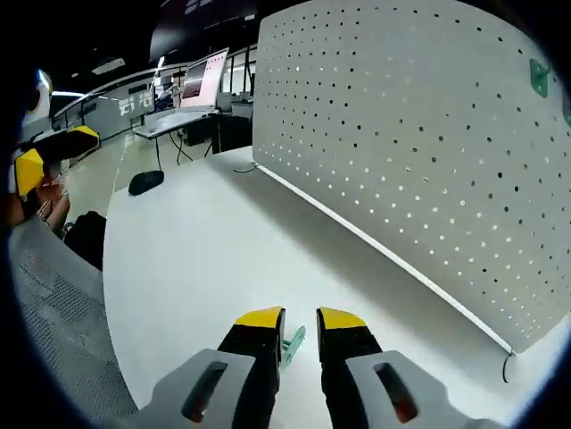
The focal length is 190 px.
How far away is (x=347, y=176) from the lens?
0.258m

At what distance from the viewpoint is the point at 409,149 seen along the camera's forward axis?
0.572 feet

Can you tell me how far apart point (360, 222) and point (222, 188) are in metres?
0.266

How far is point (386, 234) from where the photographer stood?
0.791ft

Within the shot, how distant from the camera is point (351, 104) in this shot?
0.204 m

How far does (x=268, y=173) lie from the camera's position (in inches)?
16.23

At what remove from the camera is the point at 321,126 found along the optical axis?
0.836ft

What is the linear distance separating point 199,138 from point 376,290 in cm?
367.9

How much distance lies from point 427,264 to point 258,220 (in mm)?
256

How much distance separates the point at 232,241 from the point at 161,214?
0.158m

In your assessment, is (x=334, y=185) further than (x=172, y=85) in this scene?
No

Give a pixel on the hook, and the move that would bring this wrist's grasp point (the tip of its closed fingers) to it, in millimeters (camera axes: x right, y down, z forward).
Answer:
(293, 342), offset (-14, 50, 10)

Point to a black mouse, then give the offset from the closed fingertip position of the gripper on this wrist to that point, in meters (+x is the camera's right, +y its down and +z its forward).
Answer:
(145, 180), offset (-0.356, -0.143, 0.196)

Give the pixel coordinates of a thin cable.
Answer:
(505, 368)

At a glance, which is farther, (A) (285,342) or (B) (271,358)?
(A) (285,342)

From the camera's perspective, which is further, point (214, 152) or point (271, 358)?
point (214, 152)

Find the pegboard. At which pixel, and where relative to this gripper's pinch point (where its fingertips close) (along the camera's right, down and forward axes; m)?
(428, 134), offset (0.129, -0.145, 0.021)

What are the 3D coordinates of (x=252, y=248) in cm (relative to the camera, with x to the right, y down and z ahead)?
(-5.8, 3.8, 24.3)

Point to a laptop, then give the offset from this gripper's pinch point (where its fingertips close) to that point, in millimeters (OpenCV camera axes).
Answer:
(201, 85), offset (-372, -562, 384)

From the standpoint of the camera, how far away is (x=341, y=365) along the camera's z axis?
0.053 metres

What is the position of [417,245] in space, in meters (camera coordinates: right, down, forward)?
(0.157, 0.034, 0.208)

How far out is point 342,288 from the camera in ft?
0.678
